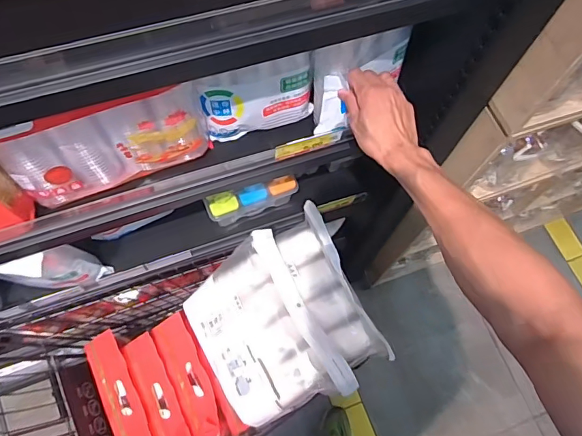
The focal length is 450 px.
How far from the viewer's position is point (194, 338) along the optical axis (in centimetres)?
90.1

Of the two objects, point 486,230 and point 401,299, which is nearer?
point 486,230

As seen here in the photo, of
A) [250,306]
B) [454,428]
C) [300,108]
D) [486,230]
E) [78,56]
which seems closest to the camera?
[486,230]

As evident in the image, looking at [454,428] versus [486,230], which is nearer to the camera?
[486,230]

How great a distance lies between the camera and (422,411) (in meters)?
1.417

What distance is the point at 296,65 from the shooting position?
2.070 feet

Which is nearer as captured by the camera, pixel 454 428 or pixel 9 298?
pixel 9 298

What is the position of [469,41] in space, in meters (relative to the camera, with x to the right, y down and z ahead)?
(0.229, -0.225, 0.572)

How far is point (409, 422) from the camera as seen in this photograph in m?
1.411

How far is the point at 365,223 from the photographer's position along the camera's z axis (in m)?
1.371

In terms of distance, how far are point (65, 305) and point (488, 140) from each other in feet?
2.657

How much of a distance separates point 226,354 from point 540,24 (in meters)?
0.718

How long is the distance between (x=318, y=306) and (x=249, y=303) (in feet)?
0.420

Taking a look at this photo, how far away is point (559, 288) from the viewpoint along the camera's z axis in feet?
1.309

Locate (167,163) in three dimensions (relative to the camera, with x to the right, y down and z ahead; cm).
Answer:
(-18.8, -8.3, 68.1)

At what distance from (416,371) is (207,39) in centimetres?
123.1

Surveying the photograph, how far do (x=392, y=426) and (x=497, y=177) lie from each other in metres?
0.878

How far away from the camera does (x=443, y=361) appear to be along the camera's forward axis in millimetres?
1420

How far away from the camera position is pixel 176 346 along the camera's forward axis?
91.7 cm

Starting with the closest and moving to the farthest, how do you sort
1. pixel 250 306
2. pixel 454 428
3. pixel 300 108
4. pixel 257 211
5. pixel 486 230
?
pixel 486 230, pixel 300 108, pixel 250 306, pixel 257 211, pixel 454 428

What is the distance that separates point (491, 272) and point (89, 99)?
0.491 metres

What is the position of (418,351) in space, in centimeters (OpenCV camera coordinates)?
(41.0, 43.0, 143.6)

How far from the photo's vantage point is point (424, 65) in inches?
26.04
